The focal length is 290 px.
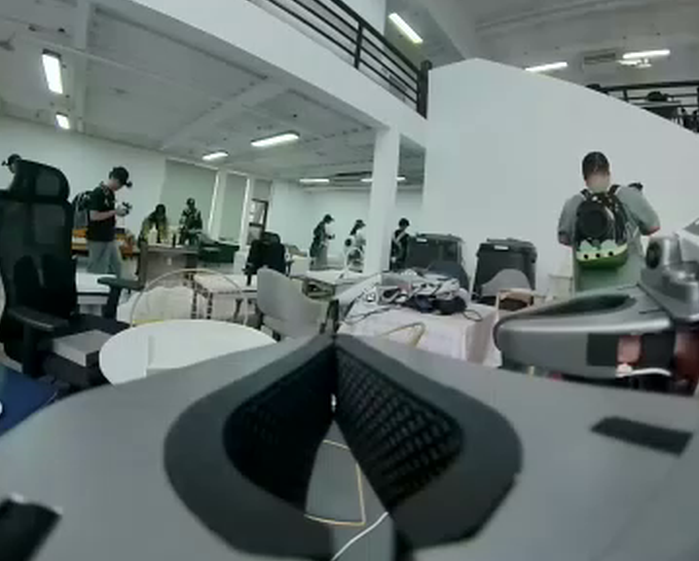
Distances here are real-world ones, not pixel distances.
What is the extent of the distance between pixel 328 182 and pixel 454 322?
5.24 meters

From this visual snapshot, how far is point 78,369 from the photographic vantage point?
2.664 feet

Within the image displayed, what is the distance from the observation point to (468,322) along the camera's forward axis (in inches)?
56.53

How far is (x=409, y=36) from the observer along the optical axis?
13.709 feet

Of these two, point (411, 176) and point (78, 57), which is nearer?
point (78, 57)

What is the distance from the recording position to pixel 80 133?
12.275ft

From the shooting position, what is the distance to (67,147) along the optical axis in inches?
143.66

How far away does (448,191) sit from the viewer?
3849mm

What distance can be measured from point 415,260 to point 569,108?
2.81 metres

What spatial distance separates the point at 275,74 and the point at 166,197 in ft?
14.82

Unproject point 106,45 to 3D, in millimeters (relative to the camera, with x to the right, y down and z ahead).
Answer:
(-2497, -2176, 1765)

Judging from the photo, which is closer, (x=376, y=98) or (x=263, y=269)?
(x=263, y=269)

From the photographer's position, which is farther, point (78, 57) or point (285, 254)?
point (285, 254)

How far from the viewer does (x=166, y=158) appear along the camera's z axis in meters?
5.11

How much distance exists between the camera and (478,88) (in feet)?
11.26

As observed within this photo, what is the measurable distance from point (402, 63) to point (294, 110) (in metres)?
1.83

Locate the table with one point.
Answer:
[180, 349]

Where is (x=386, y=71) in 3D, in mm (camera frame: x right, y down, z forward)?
(540, -2747, 3245)
